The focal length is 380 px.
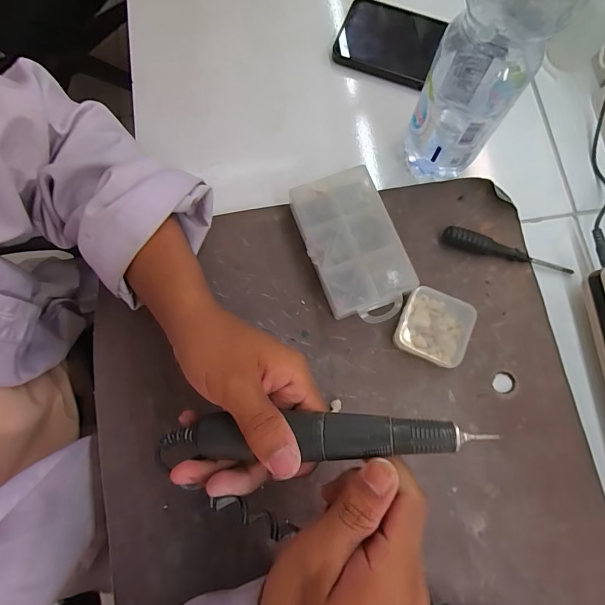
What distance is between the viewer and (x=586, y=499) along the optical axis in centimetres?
29.9

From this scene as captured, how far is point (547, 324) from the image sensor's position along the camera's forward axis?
331 mm

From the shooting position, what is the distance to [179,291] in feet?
0.817

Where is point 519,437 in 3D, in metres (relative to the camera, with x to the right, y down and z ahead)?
(0.175, 0.109, 0.308)

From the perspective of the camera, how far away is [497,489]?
0.302 m

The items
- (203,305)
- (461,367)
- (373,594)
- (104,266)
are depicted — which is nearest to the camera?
(373,594)

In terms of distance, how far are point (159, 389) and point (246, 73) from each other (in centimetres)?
31.8

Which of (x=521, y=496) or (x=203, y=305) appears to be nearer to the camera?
(x=203, y=305)

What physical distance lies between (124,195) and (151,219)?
2.4cm

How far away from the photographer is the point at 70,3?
1.116 meters

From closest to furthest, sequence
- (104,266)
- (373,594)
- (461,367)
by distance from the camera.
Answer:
(373,594) → (104,266) → (461,367)

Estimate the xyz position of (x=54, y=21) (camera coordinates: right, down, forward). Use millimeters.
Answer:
(-739, -837, 1142)

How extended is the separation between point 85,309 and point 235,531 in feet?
1.159

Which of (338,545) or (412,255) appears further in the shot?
(412,255)

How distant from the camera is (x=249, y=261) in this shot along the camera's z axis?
0.345 m

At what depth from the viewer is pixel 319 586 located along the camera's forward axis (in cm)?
18.4

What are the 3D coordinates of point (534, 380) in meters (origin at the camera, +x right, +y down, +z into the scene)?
(0.193, 0.065, 0.319)

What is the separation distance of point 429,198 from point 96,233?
0.926 feet

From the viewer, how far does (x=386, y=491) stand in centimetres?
19.2

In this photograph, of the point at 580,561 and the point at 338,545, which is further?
the point at 580,561

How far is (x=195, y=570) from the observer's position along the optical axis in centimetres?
28.8

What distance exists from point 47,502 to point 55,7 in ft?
4.613

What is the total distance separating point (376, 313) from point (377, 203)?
3.67 inches
